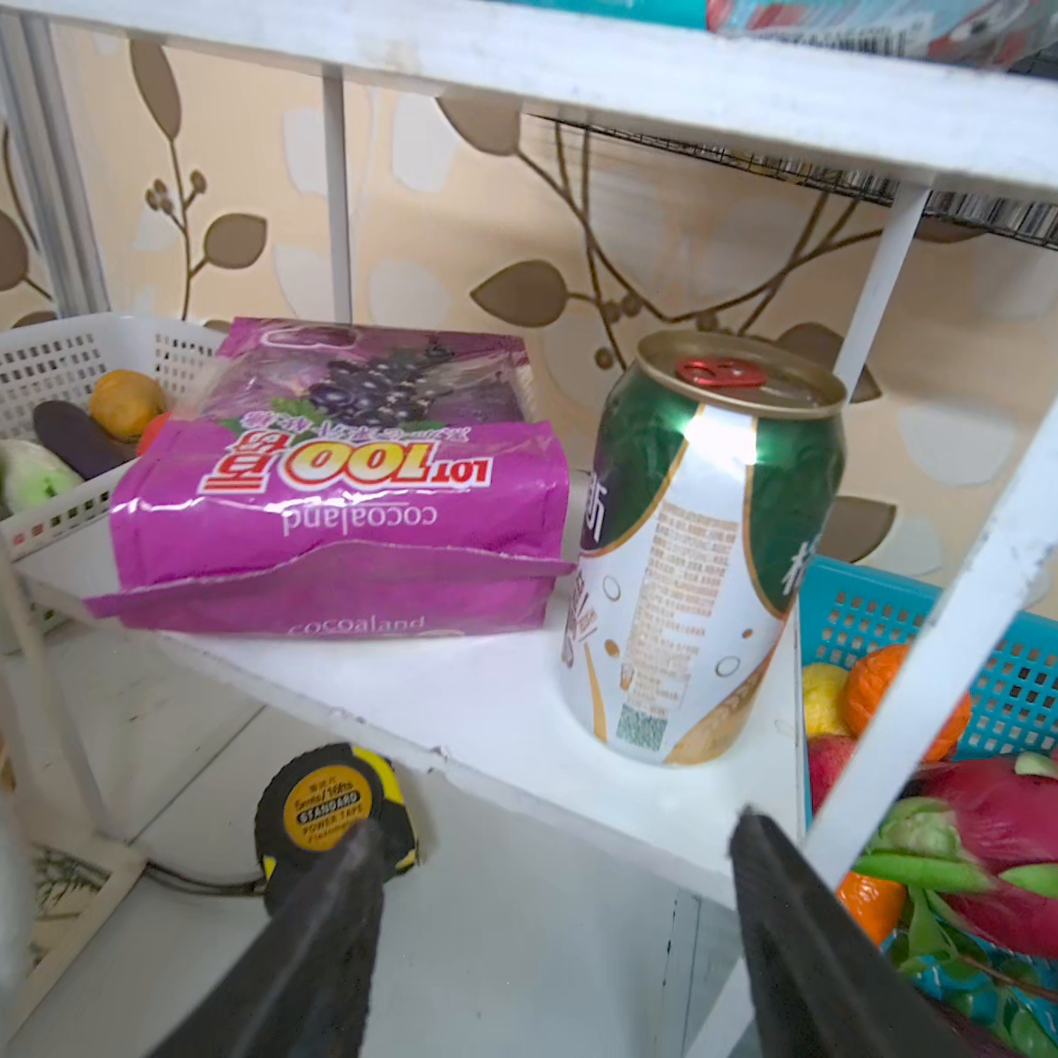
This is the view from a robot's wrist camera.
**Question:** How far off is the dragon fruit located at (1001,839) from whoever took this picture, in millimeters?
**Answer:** I'd say 284 mm.

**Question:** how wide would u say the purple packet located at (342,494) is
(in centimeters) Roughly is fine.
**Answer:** Roughly 13 cm.

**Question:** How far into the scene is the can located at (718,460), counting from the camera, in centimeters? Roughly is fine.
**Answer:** Estimated at 14 cm.

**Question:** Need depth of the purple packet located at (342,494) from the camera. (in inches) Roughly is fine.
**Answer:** It's 7 in away.

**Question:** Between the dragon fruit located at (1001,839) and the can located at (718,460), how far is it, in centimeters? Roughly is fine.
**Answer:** Estimated: 28 cm.

